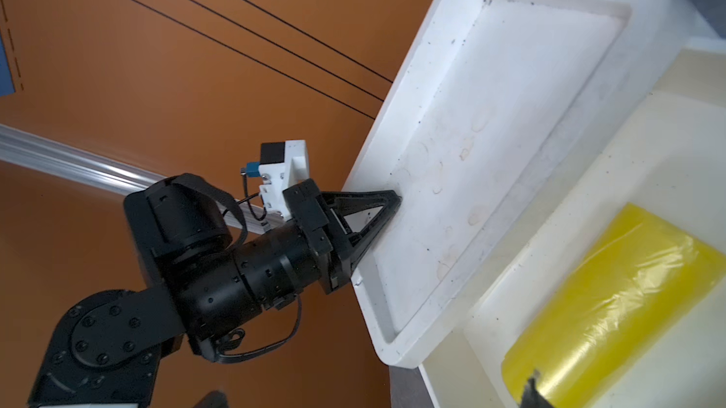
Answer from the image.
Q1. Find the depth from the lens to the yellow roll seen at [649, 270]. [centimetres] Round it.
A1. Approximately 17 cm.

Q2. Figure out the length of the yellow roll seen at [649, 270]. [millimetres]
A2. It's about 126 mm long.

